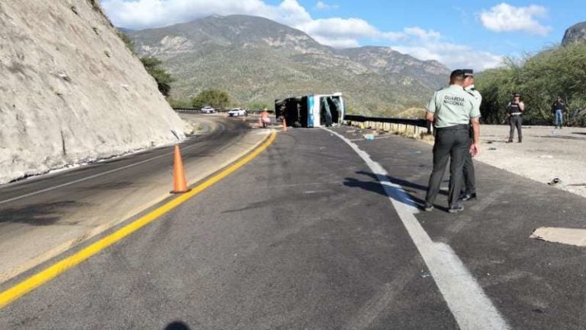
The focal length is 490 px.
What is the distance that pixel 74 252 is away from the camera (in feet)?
16.7

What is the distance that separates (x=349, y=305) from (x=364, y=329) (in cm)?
40

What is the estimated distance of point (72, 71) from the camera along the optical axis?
907 inches

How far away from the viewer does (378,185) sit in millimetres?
8742

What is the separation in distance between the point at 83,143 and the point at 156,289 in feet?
55.4

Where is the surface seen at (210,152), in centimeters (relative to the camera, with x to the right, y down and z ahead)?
(-305, -46, 1797)

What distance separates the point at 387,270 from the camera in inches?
165

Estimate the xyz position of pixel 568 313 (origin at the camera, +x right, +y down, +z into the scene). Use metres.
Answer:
(1.84, 0.99, 3.26)

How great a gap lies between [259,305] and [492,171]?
26.3 ft

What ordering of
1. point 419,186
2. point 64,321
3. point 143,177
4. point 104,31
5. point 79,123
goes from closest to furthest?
point 64,321 < point 419,186 < point 143,177 < point 79,123 < point 104,31

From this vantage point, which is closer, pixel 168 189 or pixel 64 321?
pixel 64 321

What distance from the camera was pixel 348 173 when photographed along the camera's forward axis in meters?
10.4

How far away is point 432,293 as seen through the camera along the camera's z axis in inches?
145

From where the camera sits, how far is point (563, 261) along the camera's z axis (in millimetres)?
4285

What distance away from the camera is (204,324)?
10.8 ft

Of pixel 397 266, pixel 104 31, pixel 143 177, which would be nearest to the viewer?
pixel 397 266

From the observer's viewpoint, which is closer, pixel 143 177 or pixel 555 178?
pixel 555 178

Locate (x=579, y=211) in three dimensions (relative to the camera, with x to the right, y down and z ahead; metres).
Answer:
(3.59, 0.59, 6.12)

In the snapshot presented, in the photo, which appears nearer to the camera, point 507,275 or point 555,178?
point 507,275

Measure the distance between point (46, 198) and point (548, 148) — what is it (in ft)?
46.4

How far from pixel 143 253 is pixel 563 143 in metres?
16.3

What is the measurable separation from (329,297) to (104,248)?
2.73 m

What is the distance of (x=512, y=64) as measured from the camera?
129 ft
